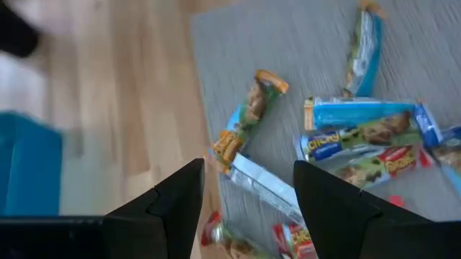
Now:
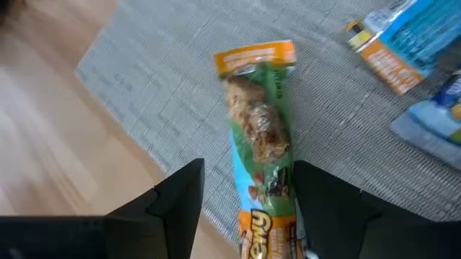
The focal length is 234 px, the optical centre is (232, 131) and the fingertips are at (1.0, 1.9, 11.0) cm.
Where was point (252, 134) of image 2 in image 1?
[250, 106]
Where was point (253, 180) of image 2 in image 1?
[239, 122]
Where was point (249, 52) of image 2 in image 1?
[272, 77]
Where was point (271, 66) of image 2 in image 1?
[275, 89]
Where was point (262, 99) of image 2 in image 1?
[263, 97]
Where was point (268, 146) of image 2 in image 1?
[252, 114]
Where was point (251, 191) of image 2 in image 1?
[235, 124]
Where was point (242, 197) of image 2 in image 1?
[230, 124]
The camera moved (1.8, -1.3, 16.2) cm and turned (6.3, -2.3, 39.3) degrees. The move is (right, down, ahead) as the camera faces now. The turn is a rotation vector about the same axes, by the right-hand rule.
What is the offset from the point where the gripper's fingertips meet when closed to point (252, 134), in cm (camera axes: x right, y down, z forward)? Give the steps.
Match in image 1: (250, 106)
Lens distortion: small, but there's too little parallax to triangulate reliably
Estimated depth ≈ 10.8 cm
Right of the camera = (x - centre x) · depth / focal length = (252 - 232) · 10.8 / 234 = 0.9 cm
Down from the camera = (y - centre y) · depth / focal length = (134 - 131) · 10.8 / 234 = 0.1 cm
Offset = (right, down, depth) - fingertips = (0.9, 0.1, 10.8) - (1.0, 1.9, 11.0) = (-0.1, -1.8, -0.2) cm
Would the fingertips close on that exact spot? maybe
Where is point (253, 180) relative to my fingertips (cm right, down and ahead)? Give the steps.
Match in image 1: (239, 122)
Lens distortion: small
Without the rotation = (239, 122) rotated by (-6.3, 2.3, -39.3) degrees = (249, 140)
Parallax in y = 140 - 180 = -40 px
Pixels from centre = 140 - 131 = 9 px
Depth = (focal length · move down - pixels from centre · move ahead) / parallax = (234 · (-1.3) - 9 · 16.2) / (-40) = (-304.2 - 145.8) / (-40) = -450 / (-40) = 11.2 cm
Right of the camera = (x - centre x) · depth / focal length = (253 - 232) · 11.2 / 234 = 1.0 cm
Down from the camera = (y - centre y) · depth / focal length = (180 - 131) · 11.2 / 234 = 2.3 cm
Offset = (right, down, depth) - fingertips = (1.0, 2.3, 11.2) - (1.0, 1.9, 11.0) = (0.0, 0.4, 0.2) cm
Would the fingertips close on that exact spot? yes
